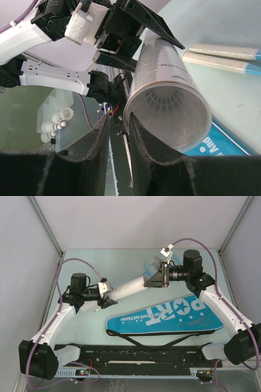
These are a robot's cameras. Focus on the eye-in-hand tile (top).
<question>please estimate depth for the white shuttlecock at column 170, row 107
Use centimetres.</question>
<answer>18.2</answer>
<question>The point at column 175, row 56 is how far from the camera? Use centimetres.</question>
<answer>20.2</answer>
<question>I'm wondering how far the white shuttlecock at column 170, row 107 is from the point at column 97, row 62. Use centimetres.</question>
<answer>15.7</answer>
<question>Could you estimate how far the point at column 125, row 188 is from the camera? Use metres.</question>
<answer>0.500</answer>
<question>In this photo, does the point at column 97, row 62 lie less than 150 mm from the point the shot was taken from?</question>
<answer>No</answer>
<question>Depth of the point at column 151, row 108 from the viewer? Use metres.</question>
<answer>0.179</answer>
